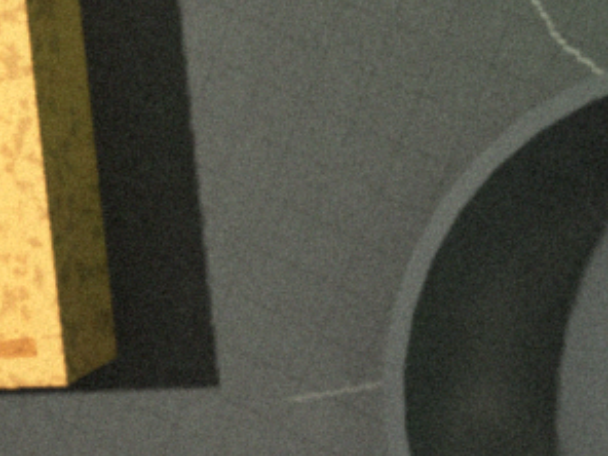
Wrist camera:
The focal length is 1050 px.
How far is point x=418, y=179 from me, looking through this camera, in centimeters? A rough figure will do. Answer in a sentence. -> Point x=418, y=179 lies at roughly 17 centimeters from the camera.
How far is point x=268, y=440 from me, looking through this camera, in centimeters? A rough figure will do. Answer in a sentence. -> Point x=268, y=440 lies at roughly 18 centimeters from the camera.
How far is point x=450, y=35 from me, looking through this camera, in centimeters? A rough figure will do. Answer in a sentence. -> Point x=450, y=35 lies at roughly 16 centimeters from the camera.
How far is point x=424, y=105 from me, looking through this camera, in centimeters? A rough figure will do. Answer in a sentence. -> Point x=424, y=105 lies at roughly 17 centimeters from the camera.
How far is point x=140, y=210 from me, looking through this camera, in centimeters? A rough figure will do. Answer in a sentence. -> Point x=140, y=210 lies at roughly 18 centimeters from the camera.
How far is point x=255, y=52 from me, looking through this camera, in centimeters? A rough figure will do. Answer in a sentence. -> Point x=255, y=52 lies at roughly 17 centimeters from the camera.
